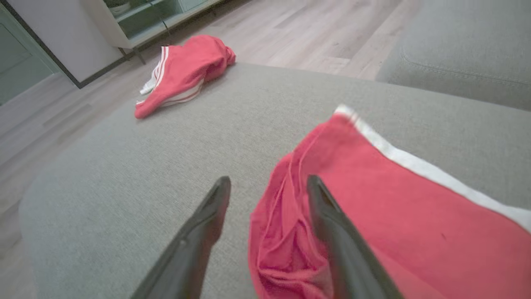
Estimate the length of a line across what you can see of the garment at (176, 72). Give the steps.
Physical size ~ 21.4 cm
Opposite edges: (144, 85), (233, 51)
Apparent size = sqrt((233 - 144)**2 + (85 - 51)**2) = 95 px
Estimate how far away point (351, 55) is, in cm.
105.3
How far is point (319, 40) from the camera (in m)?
1.238
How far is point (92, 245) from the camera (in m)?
0.221
